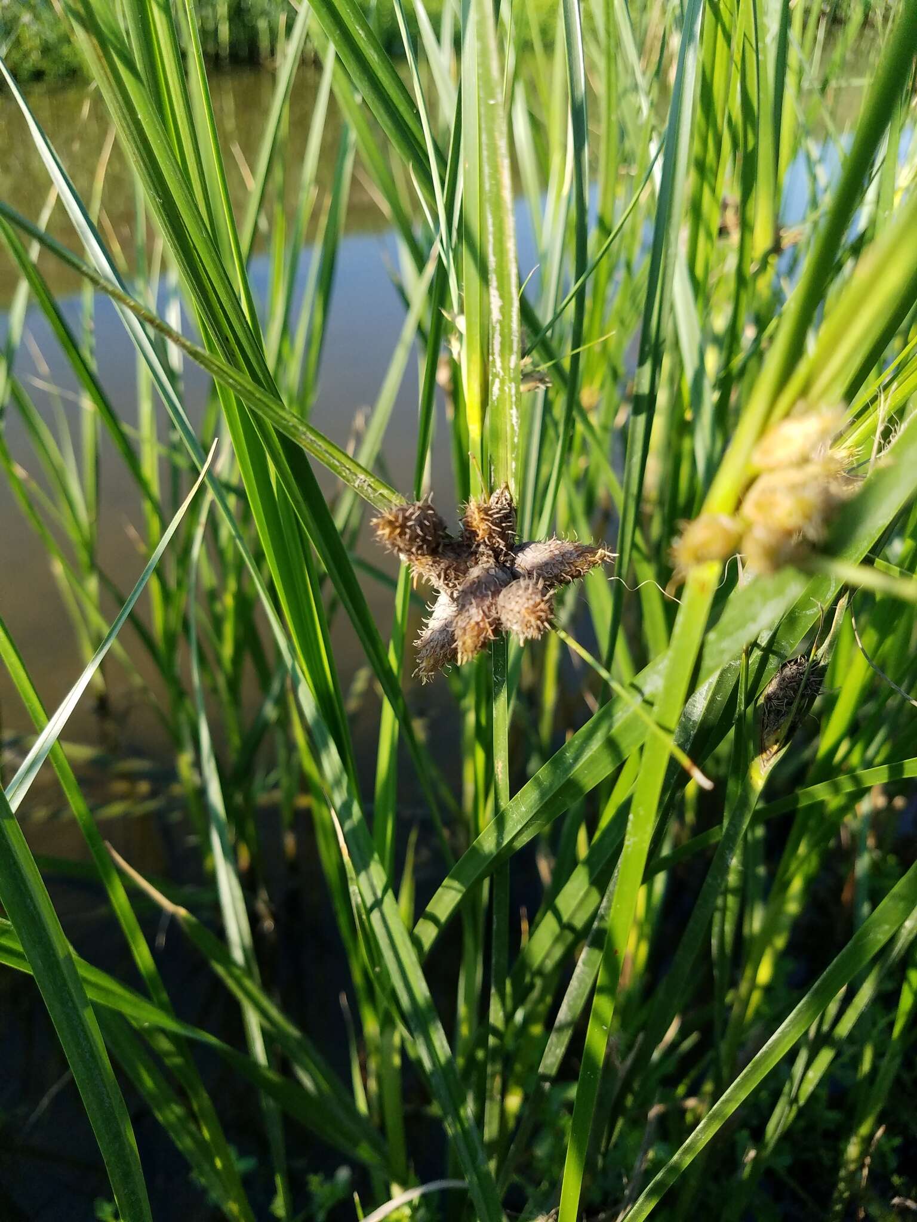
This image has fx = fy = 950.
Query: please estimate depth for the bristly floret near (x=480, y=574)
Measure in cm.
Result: 17.8 centimetres
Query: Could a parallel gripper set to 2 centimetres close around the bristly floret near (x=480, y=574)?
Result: no
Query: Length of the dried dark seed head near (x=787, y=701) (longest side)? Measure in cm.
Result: 2.2 centimetres
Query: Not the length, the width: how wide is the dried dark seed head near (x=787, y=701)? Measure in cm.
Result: 1.0 centimetres
